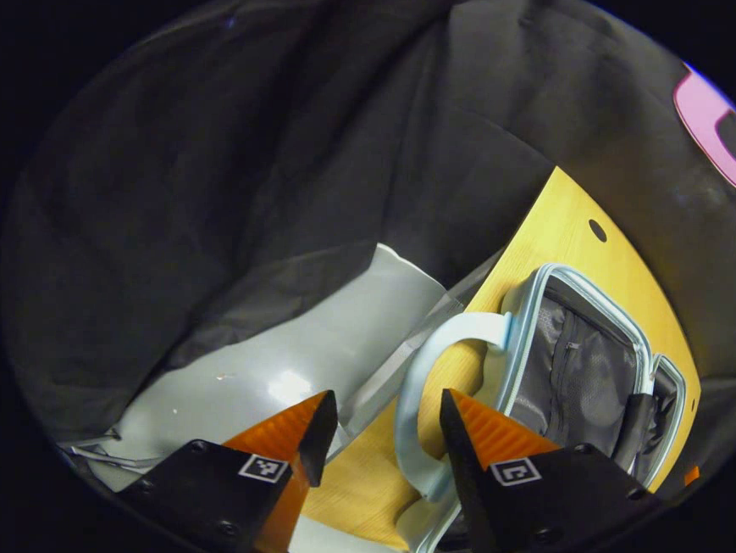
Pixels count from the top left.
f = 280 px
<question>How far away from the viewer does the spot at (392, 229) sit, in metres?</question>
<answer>0.95 metres</answer>
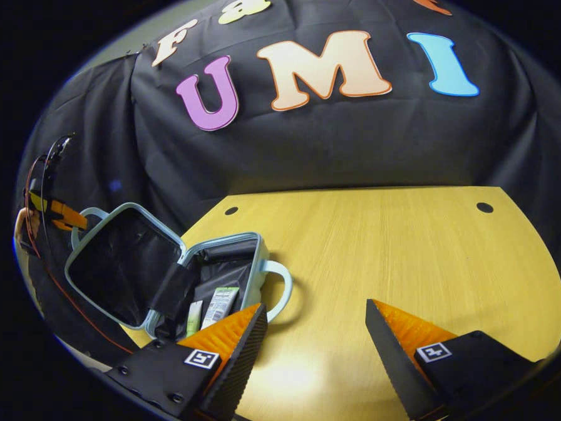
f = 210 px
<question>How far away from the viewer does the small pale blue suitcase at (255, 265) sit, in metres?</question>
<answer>0.36 metres</answer>
